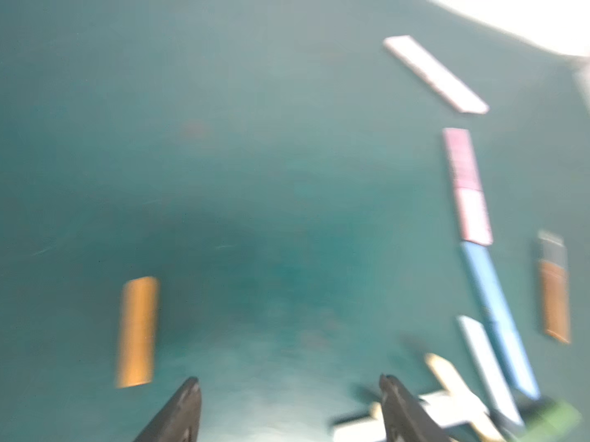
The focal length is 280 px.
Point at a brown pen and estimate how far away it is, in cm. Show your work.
Pixel: (553, 251)
Edges: (552, 233), (556, 339)
Span in the image = √((556 - 552)² + (339 - 233)²) = 106 px
Physical span ≈ 13.2 cm
Depth = focal length · physical span / span in the image = 280 · 13.2 / 106 = 34.9 cm
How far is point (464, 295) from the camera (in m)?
0.287
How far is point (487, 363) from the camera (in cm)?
25.7
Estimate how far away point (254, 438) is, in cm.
18.8
